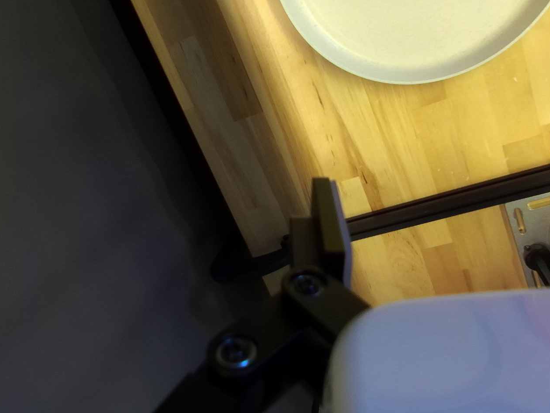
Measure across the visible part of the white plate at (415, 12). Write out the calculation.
Physical size ≈ 21.4 cm
Opposite edges: (289, 17), (540, 17)
Size in the image = 540 - 289 = 251 px
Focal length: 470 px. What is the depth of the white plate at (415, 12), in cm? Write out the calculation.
Distance from the camera = focal length · physical size / size in the image = 470 · 21.4 / 251 = 40.1 cm
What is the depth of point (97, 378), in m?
0.399
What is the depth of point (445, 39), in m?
0.424
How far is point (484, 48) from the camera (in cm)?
41.6
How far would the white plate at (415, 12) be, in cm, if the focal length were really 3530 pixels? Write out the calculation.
Distance from the camera = focal length · physical size / size in the image = 3530 · 21.4 / 251 = 301.0 cm
